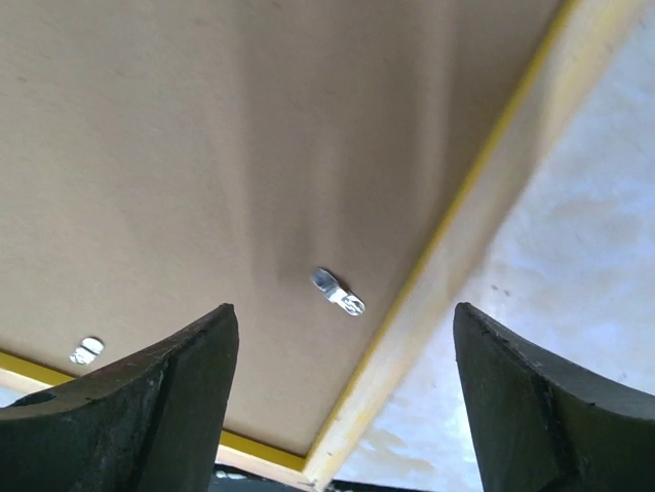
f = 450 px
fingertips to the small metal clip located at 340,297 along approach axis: 1.6 centimeters
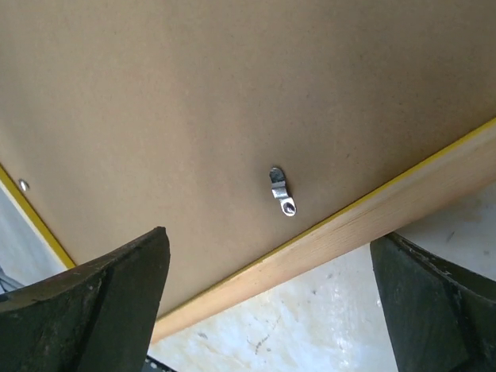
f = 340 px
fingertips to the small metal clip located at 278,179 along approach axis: 2.6 centimeters
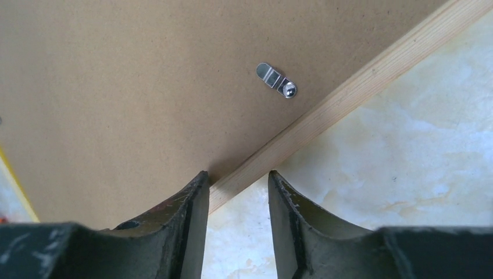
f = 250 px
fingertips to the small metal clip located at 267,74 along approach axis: 3.6 centimeters
